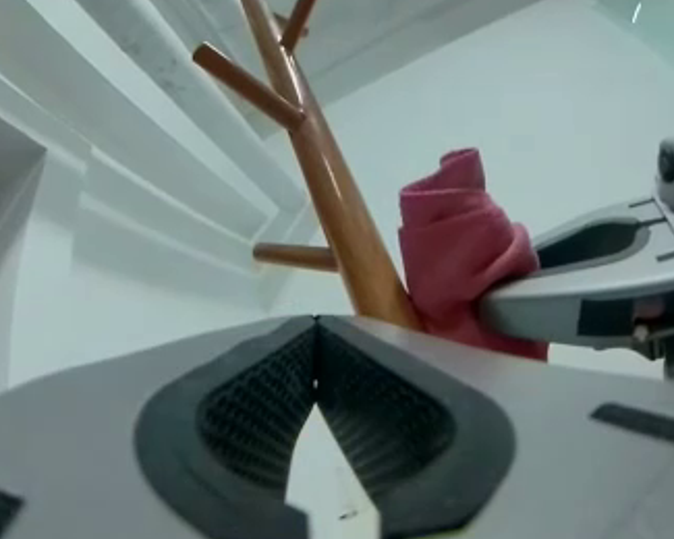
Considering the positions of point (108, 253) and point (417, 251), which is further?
point (108, 253)

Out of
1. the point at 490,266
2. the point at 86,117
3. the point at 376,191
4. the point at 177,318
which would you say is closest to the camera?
the point at 490,266

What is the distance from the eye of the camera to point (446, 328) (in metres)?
0.17

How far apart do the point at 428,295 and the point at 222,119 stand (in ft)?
2.97

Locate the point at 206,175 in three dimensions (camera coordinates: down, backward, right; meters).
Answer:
(-0.316, -1.017, -0.466)

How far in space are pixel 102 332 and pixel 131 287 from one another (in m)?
0.16

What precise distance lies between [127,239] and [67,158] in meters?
0.28

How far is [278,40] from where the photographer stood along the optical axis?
0.717 ft

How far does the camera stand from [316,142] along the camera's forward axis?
180 millimetres

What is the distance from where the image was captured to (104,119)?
2.115 ft

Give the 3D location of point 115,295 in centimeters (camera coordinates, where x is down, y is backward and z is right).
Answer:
(9.1, -66.8, -51.9)

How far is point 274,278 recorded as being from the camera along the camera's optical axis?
1.43 metres

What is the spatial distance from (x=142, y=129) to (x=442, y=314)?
0.93 m

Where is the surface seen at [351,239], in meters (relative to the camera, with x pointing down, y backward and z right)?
(-0.015, -0.165, 0.008)

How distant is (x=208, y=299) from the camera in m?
1.04

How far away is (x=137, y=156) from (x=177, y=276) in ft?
1.30

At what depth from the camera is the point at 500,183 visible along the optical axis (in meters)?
1.12

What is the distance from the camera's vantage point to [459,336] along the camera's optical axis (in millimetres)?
164

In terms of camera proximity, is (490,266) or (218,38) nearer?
(490,266)

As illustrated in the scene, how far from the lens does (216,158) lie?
1.03 metres

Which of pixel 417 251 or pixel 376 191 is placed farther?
pixel 376 191

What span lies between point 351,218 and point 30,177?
707 millimetres

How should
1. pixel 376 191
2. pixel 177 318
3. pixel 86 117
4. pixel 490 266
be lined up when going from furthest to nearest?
1. pixel 376 191
2. pixel 177 318
3. pixel 86 117
4. pixel 490 266
